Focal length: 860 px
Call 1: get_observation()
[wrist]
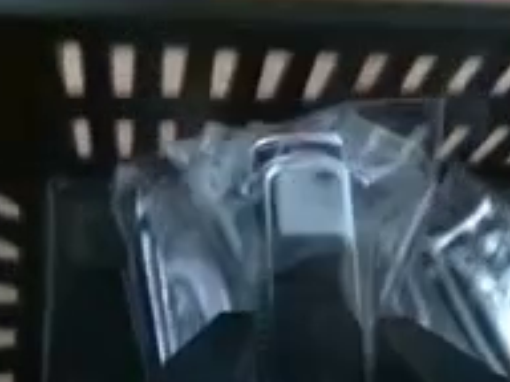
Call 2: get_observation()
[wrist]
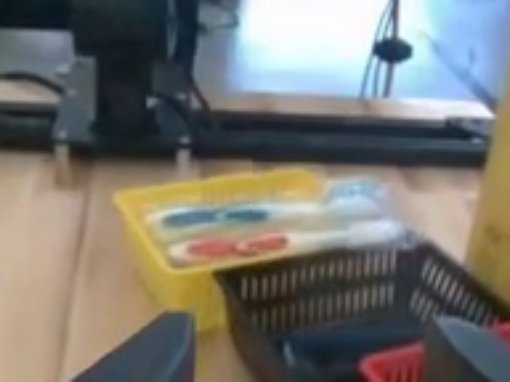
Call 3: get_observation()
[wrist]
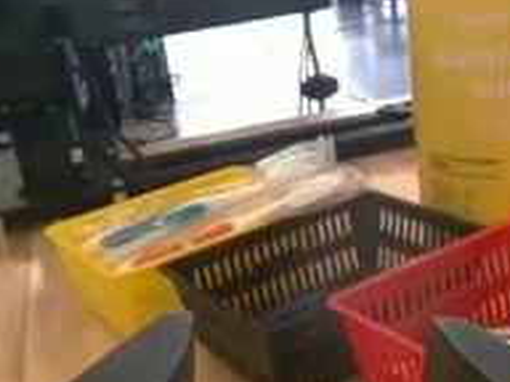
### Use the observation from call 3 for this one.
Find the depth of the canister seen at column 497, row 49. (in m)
0.479 m

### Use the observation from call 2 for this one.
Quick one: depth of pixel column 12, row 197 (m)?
0.685 m

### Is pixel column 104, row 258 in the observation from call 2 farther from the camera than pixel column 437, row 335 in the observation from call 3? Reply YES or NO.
YES

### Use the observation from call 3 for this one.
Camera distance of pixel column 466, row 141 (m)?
0.506 m

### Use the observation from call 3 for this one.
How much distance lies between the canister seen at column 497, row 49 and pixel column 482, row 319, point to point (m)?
0.149 m

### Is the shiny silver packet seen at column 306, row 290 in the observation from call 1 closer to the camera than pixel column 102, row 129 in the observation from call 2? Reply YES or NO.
YES

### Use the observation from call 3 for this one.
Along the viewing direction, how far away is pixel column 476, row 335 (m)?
0.096 m

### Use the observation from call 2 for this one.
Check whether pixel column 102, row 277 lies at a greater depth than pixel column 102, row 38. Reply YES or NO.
NO

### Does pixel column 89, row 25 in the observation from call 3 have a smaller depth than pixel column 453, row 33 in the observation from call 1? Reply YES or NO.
NO

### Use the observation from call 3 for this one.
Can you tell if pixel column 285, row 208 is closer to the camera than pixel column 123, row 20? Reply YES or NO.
YES

